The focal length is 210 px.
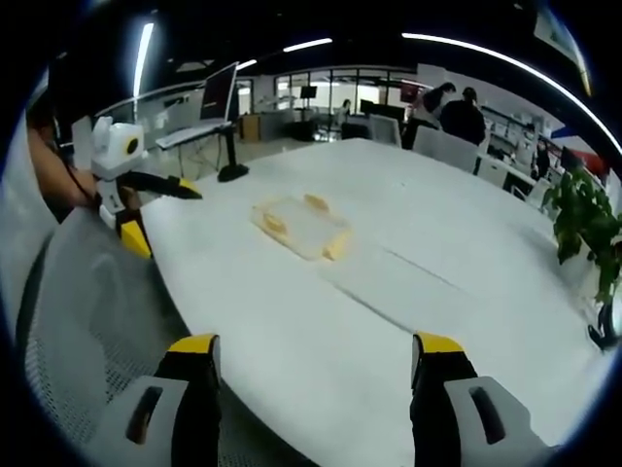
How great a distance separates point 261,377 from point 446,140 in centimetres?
158.9

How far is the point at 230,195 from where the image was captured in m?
0.464

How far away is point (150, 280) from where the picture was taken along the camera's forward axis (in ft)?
0.805

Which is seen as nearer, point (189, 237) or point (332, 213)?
point (189, 237)

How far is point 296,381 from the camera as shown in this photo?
156 millimetres

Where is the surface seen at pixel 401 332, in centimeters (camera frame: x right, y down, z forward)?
(9.7, 10.3, 19.6)

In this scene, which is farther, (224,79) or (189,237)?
(224,79)

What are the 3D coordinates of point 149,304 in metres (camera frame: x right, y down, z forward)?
(-0.234, 0.092, 0.212)

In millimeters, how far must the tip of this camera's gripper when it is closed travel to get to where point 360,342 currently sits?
89

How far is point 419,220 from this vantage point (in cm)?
38.5

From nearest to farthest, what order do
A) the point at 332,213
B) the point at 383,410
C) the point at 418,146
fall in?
1. the point at 383,410
2. the point at 332,213
3. the point at 418,146

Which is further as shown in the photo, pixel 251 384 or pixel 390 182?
pixel 390 182

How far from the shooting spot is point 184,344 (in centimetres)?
8.0

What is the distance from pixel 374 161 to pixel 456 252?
1.750 ft

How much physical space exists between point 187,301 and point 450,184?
797mm

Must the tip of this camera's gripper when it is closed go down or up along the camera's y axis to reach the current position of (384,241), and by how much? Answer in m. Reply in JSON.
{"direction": "up", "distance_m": 0.051}

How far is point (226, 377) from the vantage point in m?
0.153

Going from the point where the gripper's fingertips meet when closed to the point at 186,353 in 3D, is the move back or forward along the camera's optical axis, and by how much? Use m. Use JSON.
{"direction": "back", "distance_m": 0.054}

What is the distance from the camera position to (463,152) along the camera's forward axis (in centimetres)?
104.0

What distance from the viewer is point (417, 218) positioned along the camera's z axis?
15.34 inches

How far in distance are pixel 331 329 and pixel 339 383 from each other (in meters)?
0.062

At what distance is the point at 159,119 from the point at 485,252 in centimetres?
604.2

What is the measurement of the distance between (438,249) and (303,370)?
0.288 metres

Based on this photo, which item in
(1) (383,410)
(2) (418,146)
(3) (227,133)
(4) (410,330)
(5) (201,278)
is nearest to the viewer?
(1) (383,410)

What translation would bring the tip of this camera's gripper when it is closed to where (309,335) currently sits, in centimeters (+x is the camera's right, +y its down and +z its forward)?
(-1.6, 4.4, 7.0)

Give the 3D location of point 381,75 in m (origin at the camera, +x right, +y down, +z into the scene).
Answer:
(1.607, -3.890, 3.556)

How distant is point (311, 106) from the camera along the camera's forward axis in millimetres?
4562
